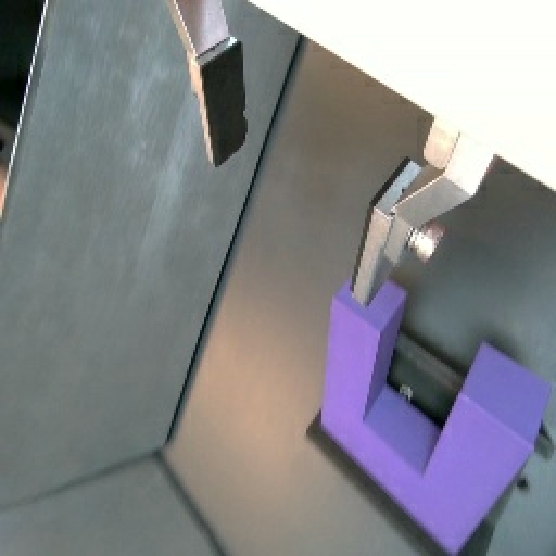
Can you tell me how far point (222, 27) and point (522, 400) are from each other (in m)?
0.172

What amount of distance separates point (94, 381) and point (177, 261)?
0.432ft

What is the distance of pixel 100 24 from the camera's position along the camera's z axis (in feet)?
0.970

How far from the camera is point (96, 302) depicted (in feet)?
1.113

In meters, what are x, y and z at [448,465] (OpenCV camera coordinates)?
(0.091, 0.073, 0.174)

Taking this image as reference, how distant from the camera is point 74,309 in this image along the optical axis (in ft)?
1.108

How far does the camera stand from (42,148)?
308 millimetres

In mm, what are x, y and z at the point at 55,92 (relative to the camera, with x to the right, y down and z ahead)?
(-194, -125, 301)

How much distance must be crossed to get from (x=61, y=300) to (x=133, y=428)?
126mm

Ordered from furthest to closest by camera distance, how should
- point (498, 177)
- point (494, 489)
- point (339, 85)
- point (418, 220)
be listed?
point (339, 85) > point (498, 177) > point (494, 489) > point (418, 220)

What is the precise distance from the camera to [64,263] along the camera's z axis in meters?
0.328

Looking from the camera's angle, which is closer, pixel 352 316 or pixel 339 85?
pixel 352 316

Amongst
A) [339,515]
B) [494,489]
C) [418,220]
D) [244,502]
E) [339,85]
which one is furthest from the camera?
[244,502]

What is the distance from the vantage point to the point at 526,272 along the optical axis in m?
0.216

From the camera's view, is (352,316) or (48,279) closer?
(352,316)

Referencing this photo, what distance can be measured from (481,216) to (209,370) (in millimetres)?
267

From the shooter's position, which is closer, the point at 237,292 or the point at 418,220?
the point at 418,220

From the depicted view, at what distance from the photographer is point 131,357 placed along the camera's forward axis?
35.4cm

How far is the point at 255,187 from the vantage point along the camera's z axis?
0.340 meters

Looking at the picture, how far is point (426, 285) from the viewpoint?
0.814ft

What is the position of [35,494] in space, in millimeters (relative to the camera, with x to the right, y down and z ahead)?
(-260, 179, 369)

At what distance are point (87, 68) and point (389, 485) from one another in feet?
1.154

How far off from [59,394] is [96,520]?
10.7 cm
